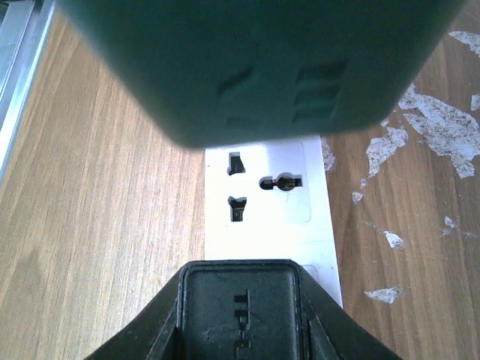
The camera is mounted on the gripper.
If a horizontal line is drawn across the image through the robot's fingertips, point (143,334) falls below it.
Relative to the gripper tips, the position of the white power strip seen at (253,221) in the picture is higher.
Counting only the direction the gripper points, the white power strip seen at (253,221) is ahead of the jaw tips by 2 cm.
